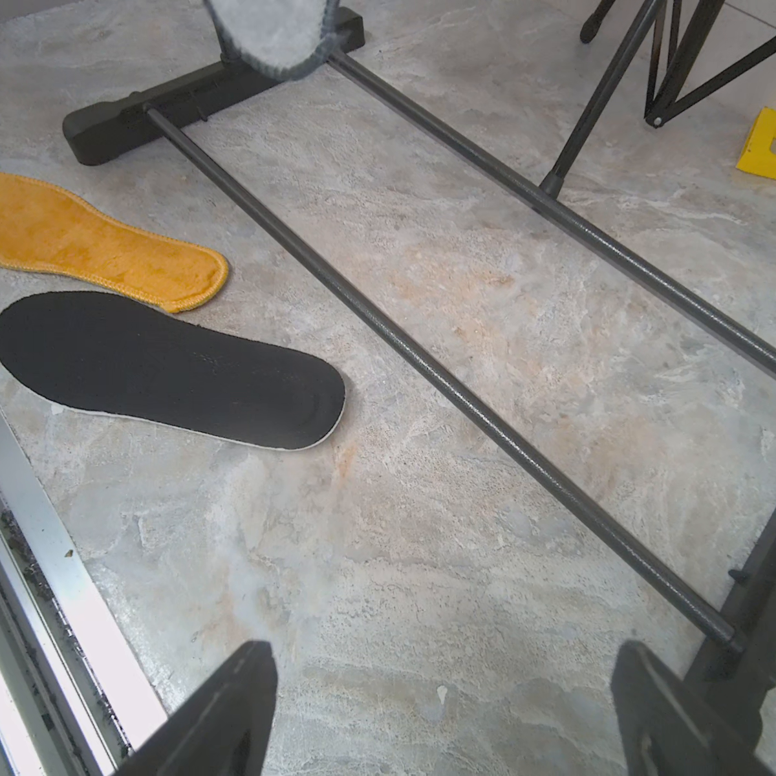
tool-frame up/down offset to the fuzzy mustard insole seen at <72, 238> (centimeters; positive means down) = -5.1
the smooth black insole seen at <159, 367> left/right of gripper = left
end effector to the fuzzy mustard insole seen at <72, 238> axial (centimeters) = 28.0
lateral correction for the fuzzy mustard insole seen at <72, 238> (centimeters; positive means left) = 27.8
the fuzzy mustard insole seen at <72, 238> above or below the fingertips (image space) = above
